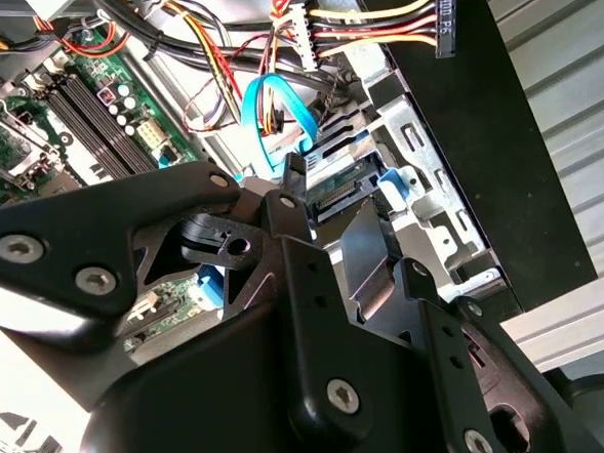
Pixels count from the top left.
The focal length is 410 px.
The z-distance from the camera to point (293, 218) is 11.4 centimetres.
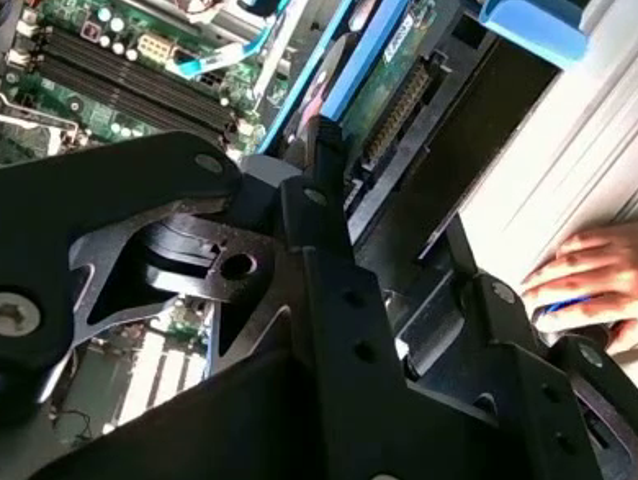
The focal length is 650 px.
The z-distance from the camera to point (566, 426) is 9.0 centimetres.
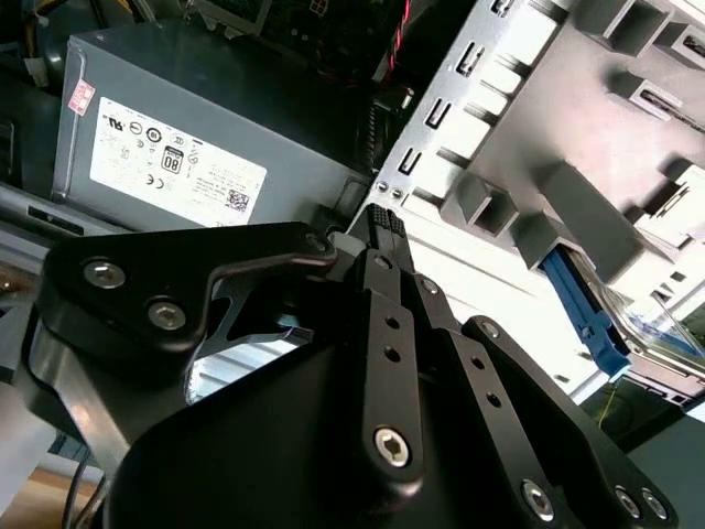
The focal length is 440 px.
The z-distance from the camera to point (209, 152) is 20.0 centimetres.
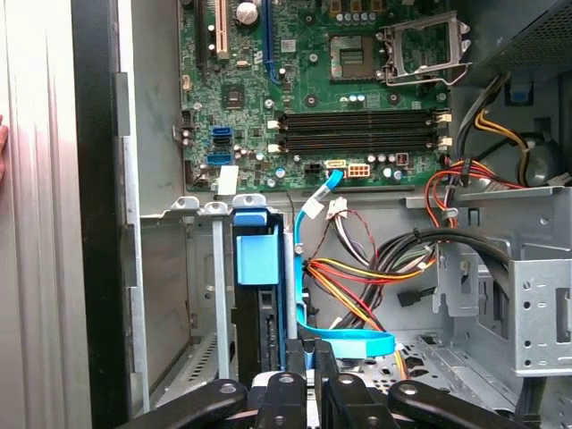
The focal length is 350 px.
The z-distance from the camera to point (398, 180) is 32.0 centimetres.
